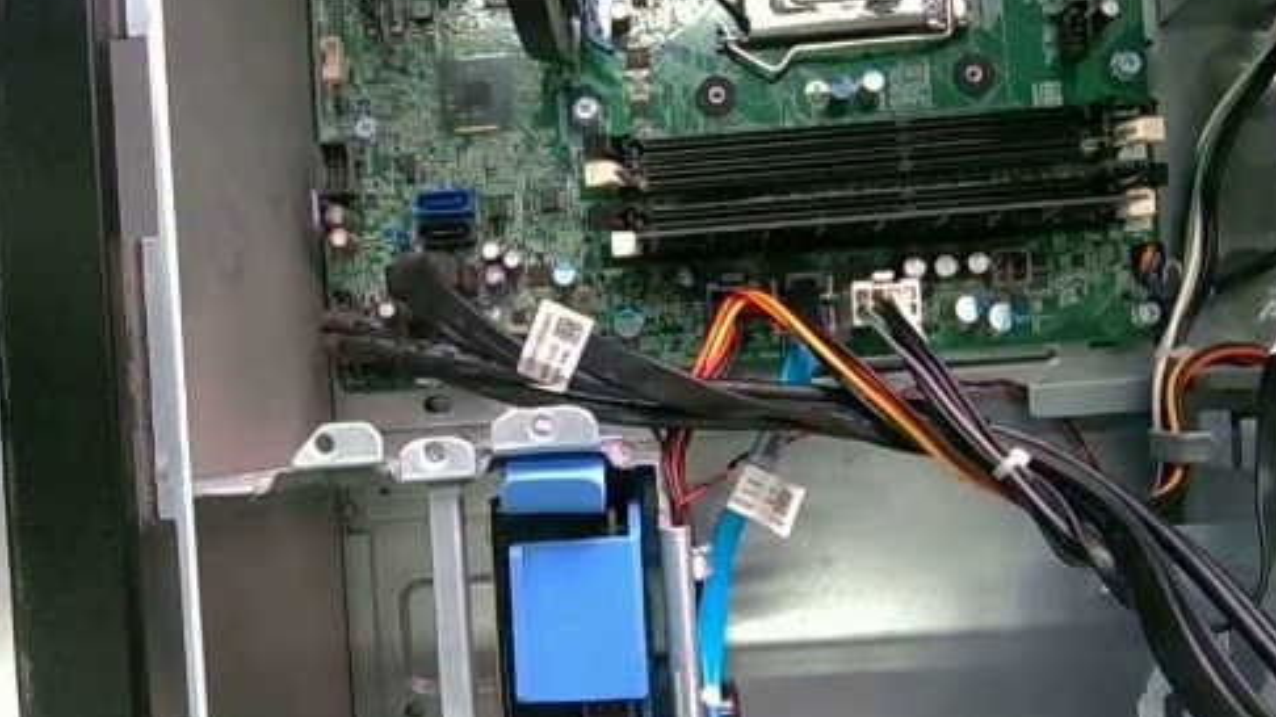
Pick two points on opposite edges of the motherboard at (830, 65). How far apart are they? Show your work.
Actual span: about 24.3 cm
Endpoints: (316, 65), (1146, 65)
Span in the image = 1146 - 316 = 830 px
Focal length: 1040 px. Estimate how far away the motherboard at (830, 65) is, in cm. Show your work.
Distance = focal length * actual span / span in the image = 1040 * 24.3 / 830 = 30.4 cm
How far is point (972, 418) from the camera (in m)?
0.249
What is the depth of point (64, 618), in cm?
15.5
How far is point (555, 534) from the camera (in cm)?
17.0
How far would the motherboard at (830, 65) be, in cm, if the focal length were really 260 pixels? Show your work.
Distance = focal length * actual span / span in the image = 260 * 24.3 / 830 = 7.6 cm
